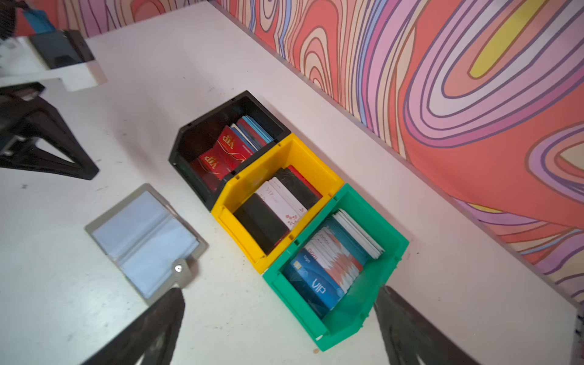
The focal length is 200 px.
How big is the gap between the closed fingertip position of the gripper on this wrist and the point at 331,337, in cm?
22.3

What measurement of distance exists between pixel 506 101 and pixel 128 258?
2.078 ft

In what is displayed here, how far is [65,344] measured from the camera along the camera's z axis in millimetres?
261

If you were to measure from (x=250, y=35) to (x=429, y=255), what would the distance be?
0.706 meters

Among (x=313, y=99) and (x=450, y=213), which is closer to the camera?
(x=450, y=213)

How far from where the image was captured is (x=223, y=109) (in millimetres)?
368

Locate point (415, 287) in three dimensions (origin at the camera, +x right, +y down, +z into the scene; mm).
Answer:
(232, 170, 354)

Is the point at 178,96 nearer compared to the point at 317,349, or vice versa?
the point at 317,349

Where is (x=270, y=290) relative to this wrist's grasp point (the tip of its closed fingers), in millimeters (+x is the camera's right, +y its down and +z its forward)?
(-20, 109, 226)

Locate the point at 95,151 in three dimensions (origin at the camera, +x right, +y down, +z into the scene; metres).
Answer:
(-0.344, -0.053, 0.377)

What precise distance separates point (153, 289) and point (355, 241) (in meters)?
0.321

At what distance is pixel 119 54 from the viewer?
0.493 meters

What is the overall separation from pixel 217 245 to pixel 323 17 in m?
0.510

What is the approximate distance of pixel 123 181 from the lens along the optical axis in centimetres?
36.1

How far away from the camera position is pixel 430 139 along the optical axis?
43.7 cm

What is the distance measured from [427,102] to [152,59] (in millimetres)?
631

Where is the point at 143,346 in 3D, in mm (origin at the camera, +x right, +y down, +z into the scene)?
(-42, 47, 62)

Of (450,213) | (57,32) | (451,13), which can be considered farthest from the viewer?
(450,213)

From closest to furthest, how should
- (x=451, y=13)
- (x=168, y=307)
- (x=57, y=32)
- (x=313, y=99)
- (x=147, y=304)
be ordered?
(x=168, y=307) → (x=57, y=32) → (x=147, y=304) → (x=451, y=13) → (x=313, y=99)

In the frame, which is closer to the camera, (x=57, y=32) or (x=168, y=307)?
(x=168, y=307)

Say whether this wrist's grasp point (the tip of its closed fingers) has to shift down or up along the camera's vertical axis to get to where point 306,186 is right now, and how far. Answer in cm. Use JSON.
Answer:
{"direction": "up", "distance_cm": 4.3}

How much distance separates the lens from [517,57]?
30.0 cm

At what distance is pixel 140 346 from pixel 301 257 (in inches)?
11.40

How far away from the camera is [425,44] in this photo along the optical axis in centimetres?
36.6

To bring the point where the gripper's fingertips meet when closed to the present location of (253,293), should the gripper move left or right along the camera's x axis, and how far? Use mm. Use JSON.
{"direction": "left", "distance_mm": 45}

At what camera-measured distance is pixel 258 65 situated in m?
0.550

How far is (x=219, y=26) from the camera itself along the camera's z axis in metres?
0.599
